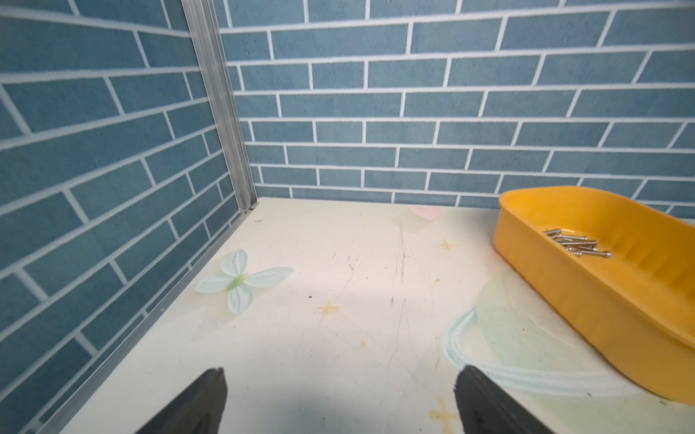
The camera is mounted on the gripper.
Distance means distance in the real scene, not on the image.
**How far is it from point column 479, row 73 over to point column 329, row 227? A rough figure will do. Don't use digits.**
thirty-one centimetres

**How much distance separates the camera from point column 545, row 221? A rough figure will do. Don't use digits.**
thirty-six centimetres

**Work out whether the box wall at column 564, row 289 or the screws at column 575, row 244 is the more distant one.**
the screws

